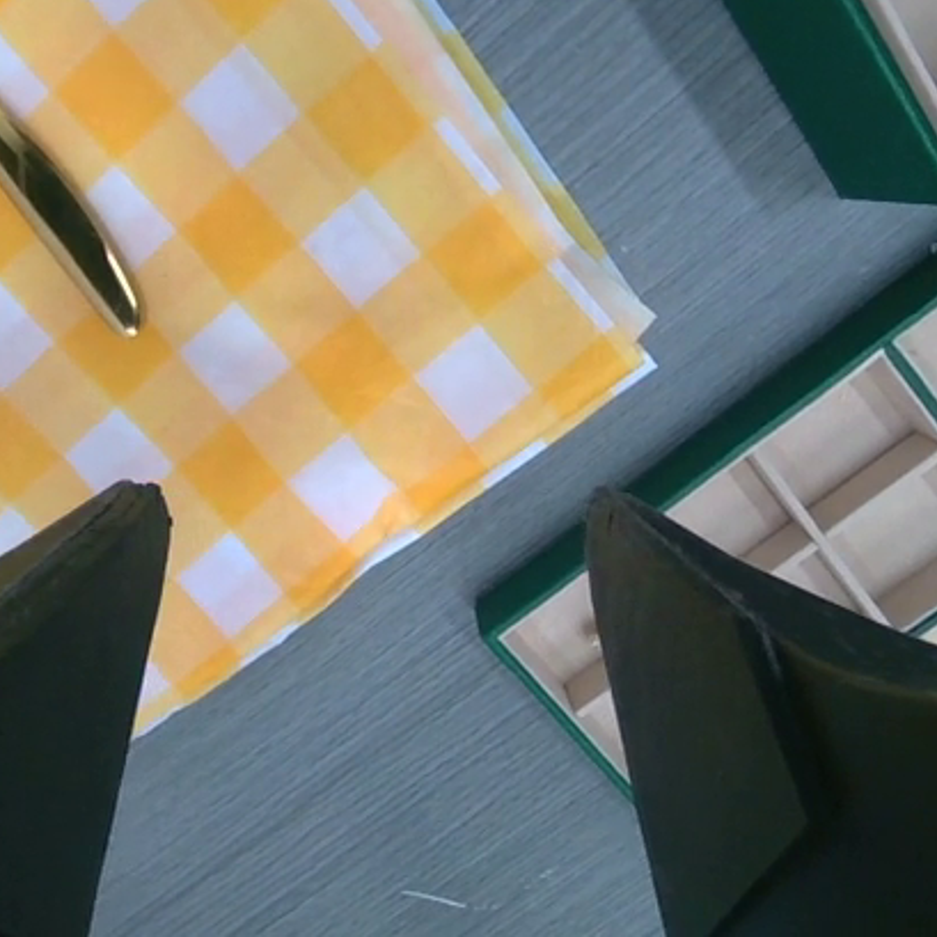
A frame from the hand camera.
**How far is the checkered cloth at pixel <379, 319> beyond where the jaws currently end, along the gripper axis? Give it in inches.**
4.2

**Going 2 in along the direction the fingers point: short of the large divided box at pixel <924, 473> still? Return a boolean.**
True

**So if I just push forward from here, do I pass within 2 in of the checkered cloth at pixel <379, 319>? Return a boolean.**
False

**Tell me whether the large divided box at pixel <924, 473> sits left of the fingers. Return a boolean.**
False

